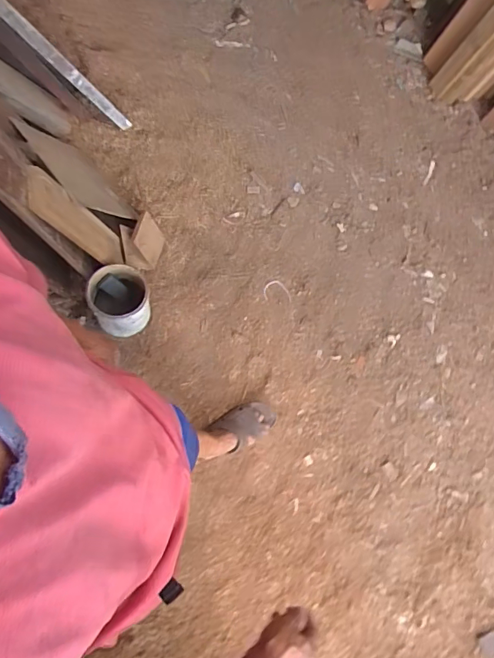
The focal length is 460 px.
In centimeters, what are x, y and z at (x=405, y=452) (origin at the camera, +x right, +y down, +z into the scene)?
(49.4, 38.4, 143.3)

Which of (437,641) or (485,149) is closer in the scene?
(437,641)

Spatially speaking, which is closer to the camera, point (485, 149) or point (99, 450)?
point (99, 450)

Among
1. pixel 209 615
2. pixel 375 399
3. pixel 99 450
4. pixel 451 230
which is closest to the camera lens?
pixel 99 450

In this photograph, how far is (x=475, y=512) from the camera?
139.1 cm

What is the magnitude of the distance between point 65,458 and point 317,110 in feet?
5.927

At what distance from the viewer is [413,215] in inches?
67.88

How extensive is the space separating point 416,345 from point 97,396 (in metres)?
1.358

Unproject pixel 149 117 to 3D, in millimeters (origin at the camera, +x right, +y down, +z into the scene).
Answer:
(-363, -784, 1703)

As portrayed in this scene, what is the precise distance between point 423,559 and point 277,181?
1.331 metres

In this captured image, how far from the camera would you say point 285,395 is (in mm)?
1465

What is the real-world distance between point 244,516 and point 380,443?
1.561 feet

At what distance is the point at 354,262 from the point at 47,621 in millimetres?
1533

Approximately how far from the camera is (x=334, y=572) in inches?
52.21

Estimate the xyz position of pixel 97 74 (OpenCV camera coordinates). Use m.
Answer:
(-0.552, -0.941, 1.695)

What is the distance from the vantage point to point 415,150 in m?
1.794

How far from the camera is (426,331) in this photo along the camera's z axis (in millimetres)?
1560

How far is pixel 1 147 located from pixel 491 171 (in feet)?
5.464

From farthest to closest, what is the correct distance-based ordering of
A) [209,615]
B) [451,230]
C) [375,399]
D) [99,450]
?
[451,230] > [375,399] > [209,615] > [99,450]

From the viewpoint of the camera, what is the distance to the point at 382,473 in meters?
1.416

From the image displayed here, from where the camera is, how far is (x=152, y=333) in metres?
1.484

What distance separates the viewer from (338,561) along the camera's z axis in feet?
4.383

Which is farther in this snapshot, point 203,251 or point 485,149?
point 485,149
